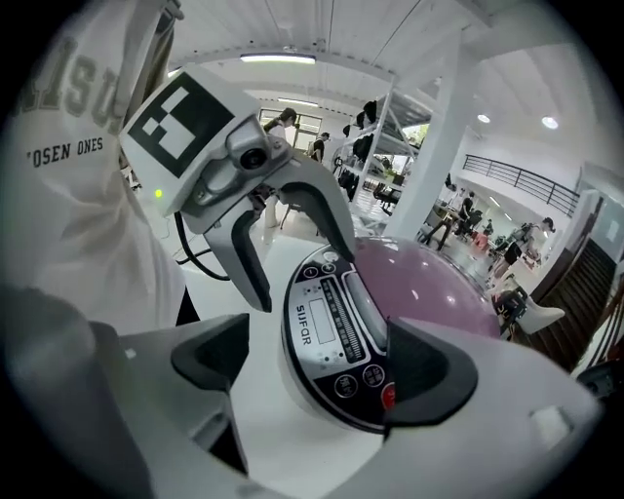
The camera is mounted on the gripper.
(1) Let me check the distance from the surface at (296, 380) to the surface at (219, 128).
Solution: 18.1 cm
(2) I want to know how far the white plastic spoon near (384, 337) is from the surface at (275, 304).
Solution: White plastic spoon not visible
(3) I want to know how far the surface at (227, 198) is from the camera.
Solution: 9.6 cm
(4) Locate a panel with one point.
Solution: (336, 336)
